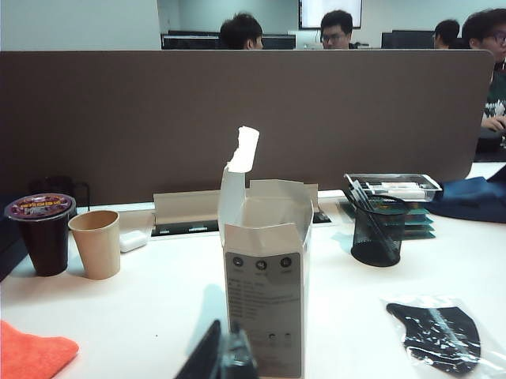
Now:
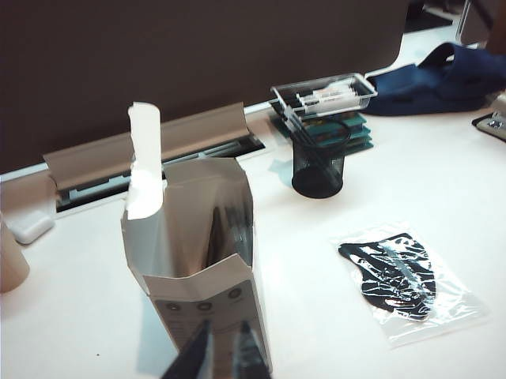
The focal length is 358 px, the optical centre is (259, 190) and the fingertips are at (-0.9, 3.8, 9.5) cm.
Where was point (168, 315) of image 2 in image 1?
[231, 271]
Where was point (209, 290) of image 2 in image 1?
[268, 249]
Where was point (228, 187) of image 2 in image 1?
[295, 209]
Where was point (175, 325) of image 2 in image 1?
[234, 285]
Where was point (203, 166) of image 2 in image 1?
[279, 187]
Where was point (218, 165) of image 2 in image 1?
[291, 188]
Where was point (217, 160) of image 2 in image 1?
[291, 184]
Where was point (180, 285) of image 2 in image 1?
[248, 236]
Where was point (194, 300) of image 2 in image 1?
[255, 255]
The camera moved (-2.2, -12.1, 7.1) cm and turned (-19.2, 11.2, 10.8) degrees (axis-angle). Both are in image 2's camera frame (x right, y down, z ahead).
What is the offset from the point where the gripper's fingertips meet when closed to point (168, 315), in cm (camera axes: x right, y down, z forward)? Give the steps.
Same point in image 1: (231, 271)
Lens distortion: small
Without the rotation = (231, 271) rotated by (19.2, -11.2, -10.8) degrees = (164, 161)
Disparity in y = 161 - 315 = -154 px
Pixels from centre = 161 - 190 = -29 px
Depth = (focal length × move down - pixels from centre × move ahead) / disparity = (358 × (-12.1) - (-29) × 7.1) / (-154) = (-4331.8 - (-205.9)) / (-154) = -4125.9 / (-154) = 26.8 cm
Right of the camera = (x - centre x) × depth / focal length = (168 - 259) × 26.8 / 358 = -6.8 cm
Down from the camera = (y - centre y) × depth / focal length = (315 - 190) × 26.8 / 358 = 9.4 cm
Offset = (right, down, depth) - fingertips = (-6.8, 9.4, 26.8) - (-0.9, 3.8, 9.5) = (-5.9, 5.6, 17.3) cm
If I closed now, would that point be between the fingertips? no
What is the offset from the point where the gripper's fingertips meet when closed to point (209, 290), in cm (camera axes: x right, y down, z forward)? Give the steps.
Same point in image 1: (268, 249)
Lens distortion: small
Without the rotation = (268, 249) rotated by (19.2, -11.2, -10.8) degrees = (197, 132)
Disparity in y = 132 - 290 = -158 px
Pixels from centre = 132 - 190 = -58 px
Depth = (focal length × move down - pixels from centre × move ahead) / disparity = (358 × (-12.1) - (-58) × 7.1) / (-158) = (-4331.8 - (-411.8)) / (-158) = -3920 / (-158) = 24.8 cm
Right of the camera = (x - centre x) × depth / focal length = (209 - 259) × 24.8 / 358 = -3.5 cm
Down from the camera = (y - centre y) × depth / focal length = (290 - 190) × 24.8 / 358 = 6.9 cm
Offset = (right, down, depth) - fingertips = (-3.5, 6.9, 24.8) - (-0.9, 3.8, 9.5) = (-2.6, 3.1, 15.3) cm
If I closed now, would that point be between the fingertips? no
